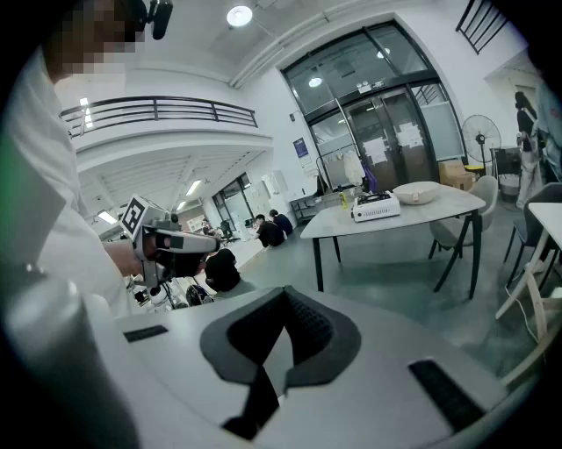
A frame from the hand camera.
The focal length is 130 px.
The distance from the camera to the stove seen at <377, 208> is 64 cm.
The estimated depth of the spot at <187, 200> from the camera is 437 cm.
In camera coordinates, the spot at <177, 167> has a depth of 264 cm.
